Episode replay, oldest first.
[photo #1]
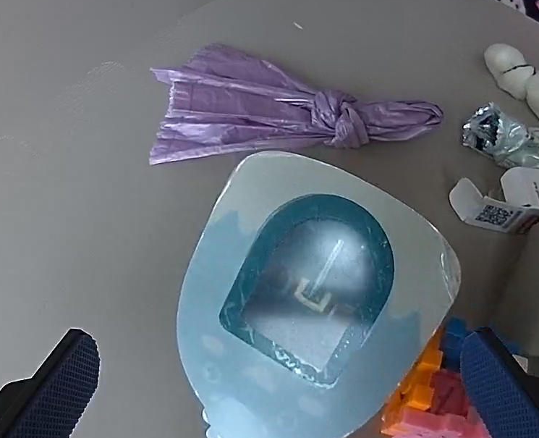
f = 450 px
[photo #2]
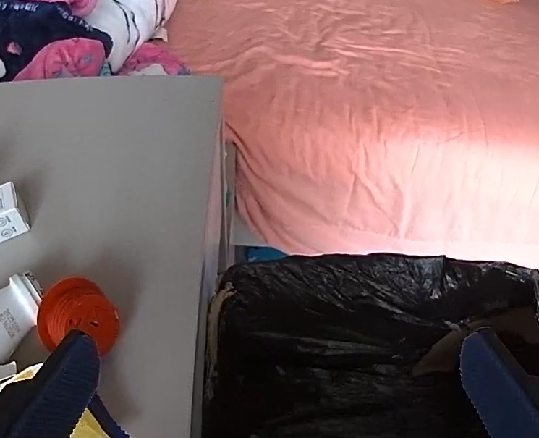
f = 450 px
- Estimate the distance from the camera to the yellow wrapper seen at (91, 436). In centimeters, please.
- roughly 17.3 cm
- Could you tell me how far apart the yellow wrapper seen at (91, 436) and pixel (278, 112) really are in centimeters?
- roughly 71.4 cm
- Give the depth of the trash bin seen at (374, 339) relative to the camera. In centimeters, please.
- roughly 44.8 cm
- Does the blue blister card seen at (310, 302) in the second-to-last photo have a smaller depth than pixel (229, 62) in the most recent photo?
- yep
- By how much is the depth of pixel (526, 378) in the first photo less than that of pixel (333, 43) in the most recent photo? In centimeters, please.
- 91.9 cm
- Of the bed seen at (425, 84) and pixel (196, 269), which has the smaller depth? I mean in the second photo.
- pixel (196, 269)
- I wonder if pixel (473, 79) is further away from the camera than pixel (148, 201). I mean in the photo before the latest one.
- yep
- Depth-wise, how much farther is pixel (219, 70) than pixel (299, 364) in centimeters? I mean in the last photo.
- roughly 41.5 cm
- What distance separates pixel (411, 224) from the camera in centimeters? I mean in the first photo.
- roughly 12.5 cm
